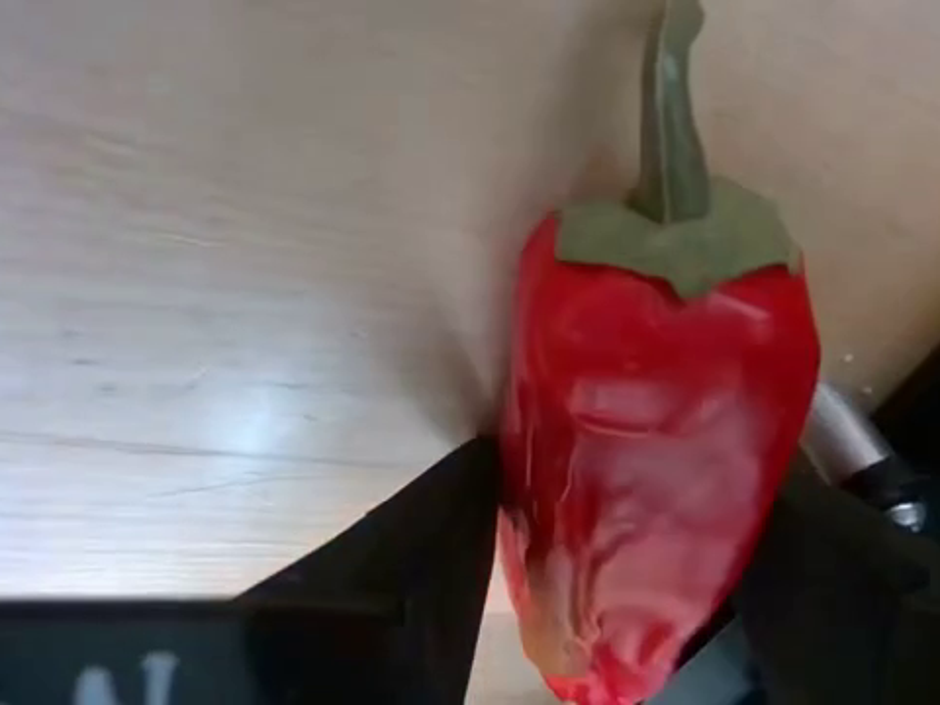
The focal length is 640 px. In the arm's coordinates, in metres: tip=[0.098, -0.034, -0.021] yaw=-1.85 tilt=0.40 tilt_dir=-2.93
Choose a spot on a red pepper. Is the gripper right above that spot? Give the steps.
Red pepper: at (653, 451)
Where the gripper would land: (616, 461)
Gap right in the picture ≈ -0.003 m
Gap up in the picture ≈ 0.029 m
Picture right, in the arm's axes = (cos(yaw), sin(yaw)) = (cos(-1.85), sin(-1.85)) = (-0.276, -0.961)
Picture up, in the arm's axes = (-sin(yaw), cos(yaw)) = (0.961, -0.276)
Move = gap right * picture right + gap up * picture up = -0.003 * (-0.276, -0.961) + 0.029 * (0.961, -0.276) = (0.029, -0.005) m
Target = tip + move = (0.098, -0.034) + (0.029, -0.005) = (0.127, -0.039) m
Distance to move = sqrt(0.029^2 + (-0.005)^2) = 0.029 m
Lined up (within 0.02 m)? 0.029 >= 0.02, so no
